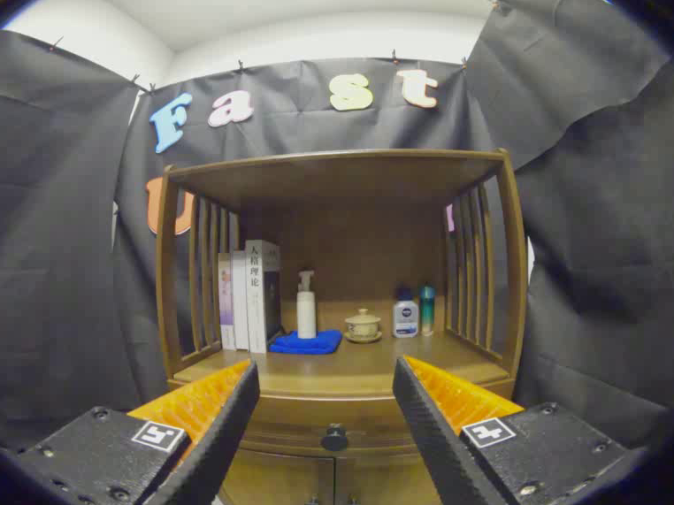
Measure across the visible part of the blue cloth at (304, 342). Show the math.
Real size ≈ 14.3 cm
Edges: (272, 342), (340, 342)
Size in pixels = 340 - 272 = 68 px
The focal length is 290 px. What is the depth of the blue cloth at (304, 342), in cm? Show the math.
Distance = focal length × real size / size in pixels = 290 × 14.3 / 68 = 61.0 cm
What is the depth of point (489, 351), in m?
0.418
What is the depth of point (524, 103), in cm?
76.4
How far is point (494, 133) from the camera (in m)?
0.996
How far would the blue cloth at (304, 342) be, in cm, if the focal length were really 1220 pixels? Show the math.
Distance = focal length × real size / size in pixels = 1220 × 14.3 / 68 = 256.6 cm
